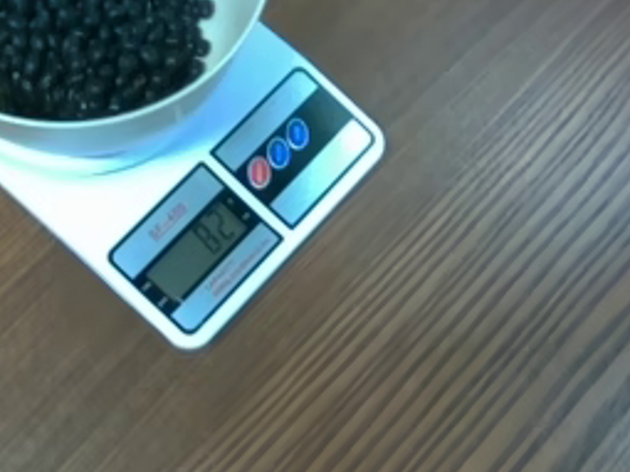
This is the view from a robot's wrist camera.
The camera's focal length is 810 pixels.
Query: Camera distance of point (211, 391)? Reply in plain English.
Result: The depth of point (211, 391) is 37.5 cm.
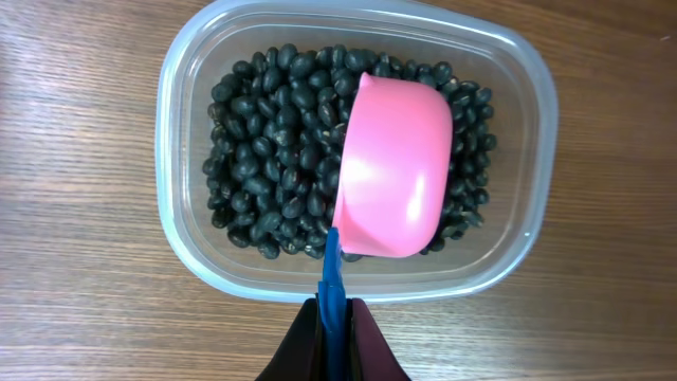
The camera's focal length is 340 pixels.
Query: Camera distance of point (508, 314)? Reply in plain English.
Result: The depth of point (508, 314) is 24.7 cm.
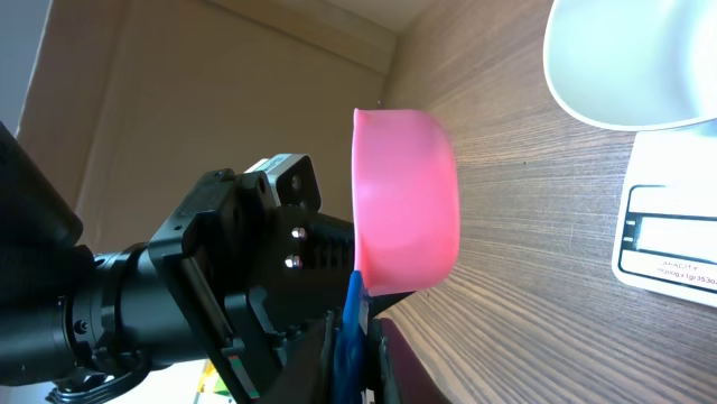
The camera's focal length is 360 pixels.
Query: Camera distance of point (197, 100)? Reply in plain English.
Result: The depth of point (197, 100) is 79.5 cm.
